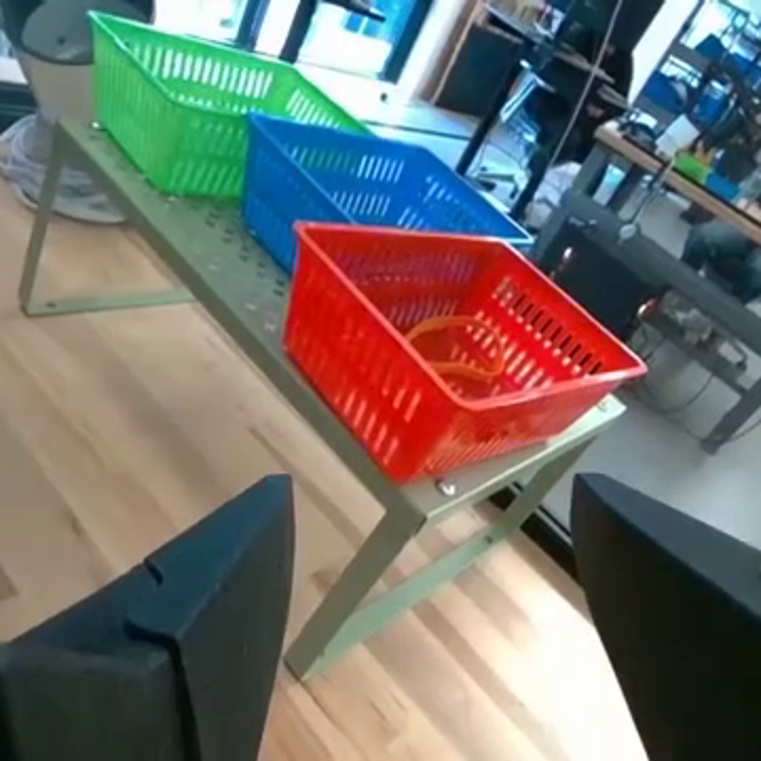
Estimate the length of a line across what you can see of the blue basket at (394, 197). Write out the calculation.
True span ≈ 17.0 cm
Edge pixels: (245, 186), (529, 241)
Span in the image = √((529 - 245)² + (241 - 186)²) = 289 px
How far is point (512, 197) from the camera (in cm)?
347.9
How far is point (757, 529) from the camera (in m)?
2.557
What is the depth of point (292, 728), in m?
0.324
